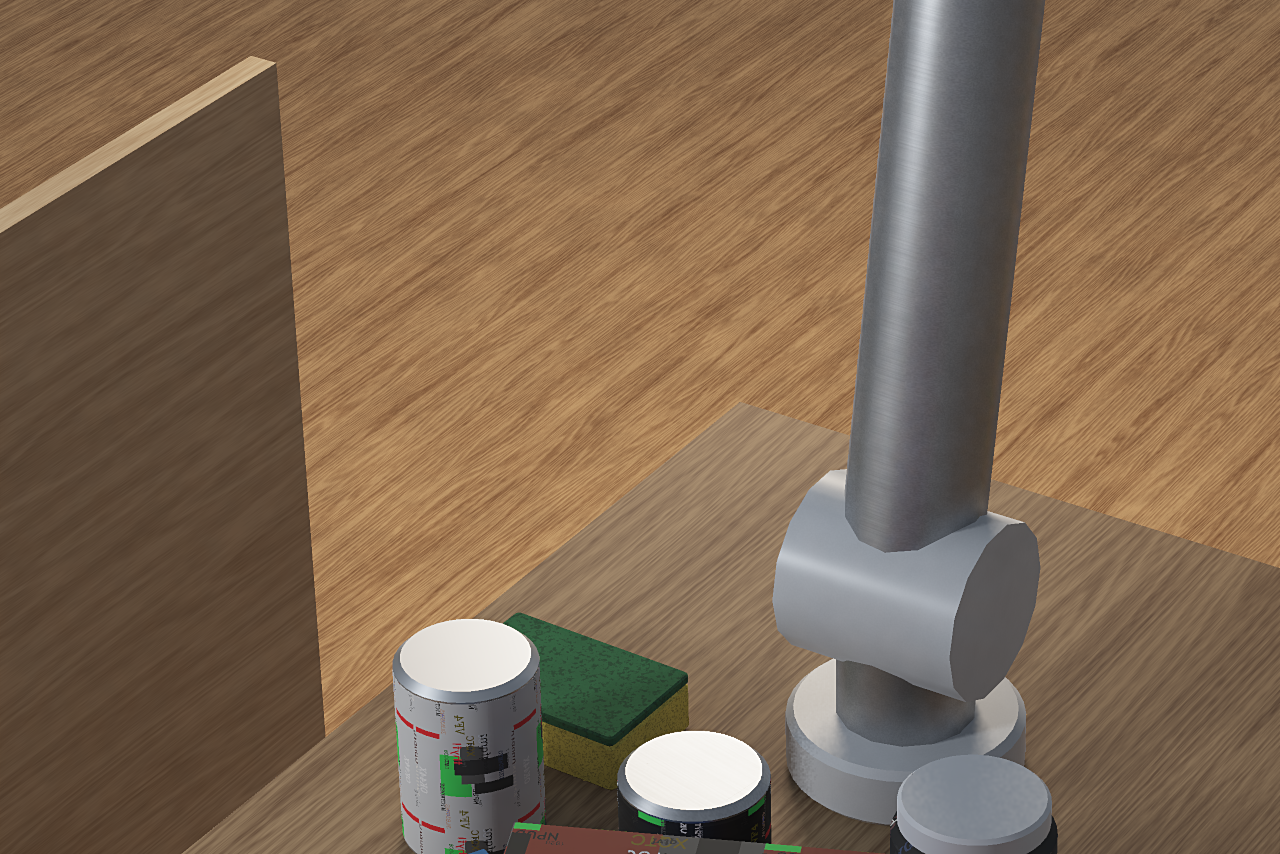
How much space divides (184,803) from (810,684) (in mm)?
698

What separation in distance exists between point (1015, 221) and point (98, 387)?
0.732 m

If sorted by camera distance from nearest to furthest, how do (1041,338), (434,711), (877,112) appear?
1. (434,711)
2. (1041,338)
3. (877,112)

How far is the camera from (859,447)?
2.173m

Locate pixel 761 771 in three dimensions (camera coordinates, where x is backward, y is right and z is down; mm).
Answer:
(-2079, 58, 166)

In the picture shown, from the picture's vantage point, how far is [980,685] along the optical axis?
2201mm

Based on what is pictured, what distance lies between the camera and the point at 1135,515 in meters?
3.985

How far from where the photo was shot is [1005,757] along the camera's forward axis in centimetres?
222.6

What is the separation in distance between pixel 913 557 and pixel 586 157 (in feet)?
8.201

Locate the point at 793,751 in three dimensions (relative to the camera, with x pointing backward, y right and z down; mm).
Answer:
(-2246, 80, 168)

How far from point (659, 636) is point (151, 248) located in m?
0.468

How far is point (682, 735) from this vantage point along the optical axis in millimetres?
2106

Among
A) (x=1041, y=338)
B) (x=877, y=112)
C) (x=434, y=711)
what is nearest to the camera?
(x=434, y=711)

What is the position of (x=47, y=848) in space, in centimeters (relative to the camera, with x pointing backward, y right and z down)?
(-272.7, -37.3, 26.6)

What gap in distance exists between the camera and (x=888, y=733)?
2223 mm

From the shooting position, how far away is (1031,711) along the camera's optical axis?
2.311m

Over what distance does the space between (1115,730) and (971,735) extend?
0.102 metres

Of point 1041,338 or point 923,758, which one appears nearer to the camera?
point 923,758

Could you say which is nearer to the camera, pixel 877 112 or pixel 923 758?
pixel 923 758

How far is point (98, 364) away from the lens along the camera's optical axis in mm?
2636

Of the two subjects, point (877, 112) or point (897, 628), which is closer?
point (897, 628)

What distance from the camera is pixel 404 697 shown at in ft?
7.084

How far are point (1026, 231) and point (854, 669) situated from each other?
229.3cm
